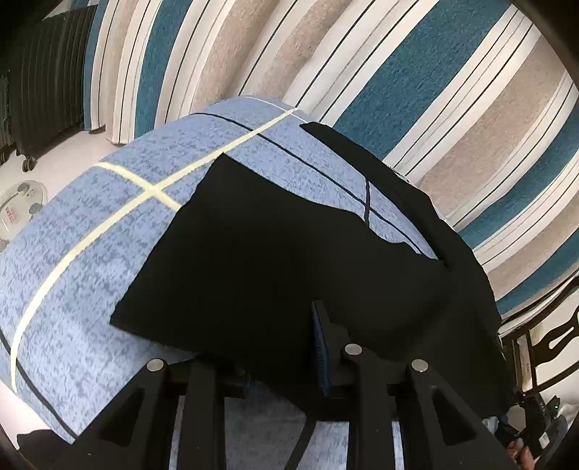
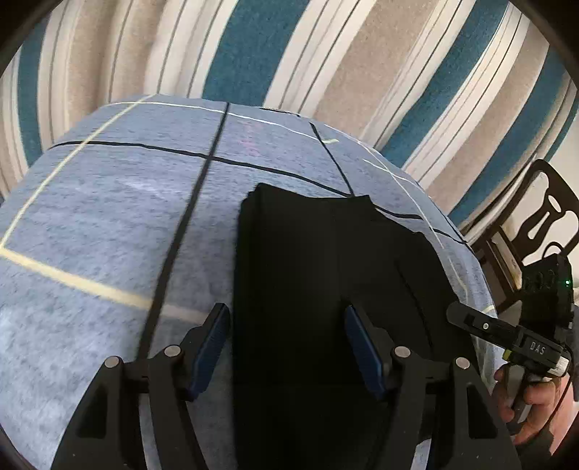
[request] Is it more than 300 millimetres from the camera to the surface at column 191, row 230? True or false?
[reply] False
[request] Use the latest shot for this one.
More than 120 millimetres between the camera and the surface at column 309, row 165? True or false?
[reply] True
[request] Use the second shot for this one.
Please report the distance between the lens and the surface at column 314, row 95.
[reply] 433 millimetres.
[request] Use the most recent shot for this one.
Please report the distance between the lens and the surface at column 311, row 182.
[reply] Depth: 230 millimetres.
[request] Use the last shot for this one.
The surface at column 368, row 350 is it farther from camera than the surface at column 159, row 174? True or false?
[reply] False
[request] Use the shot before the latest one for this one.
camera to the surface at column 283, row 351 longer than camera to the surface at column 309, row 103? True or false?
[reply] False
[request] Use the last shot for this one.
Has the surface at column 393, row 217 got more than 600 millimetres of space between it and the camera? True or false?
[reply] False
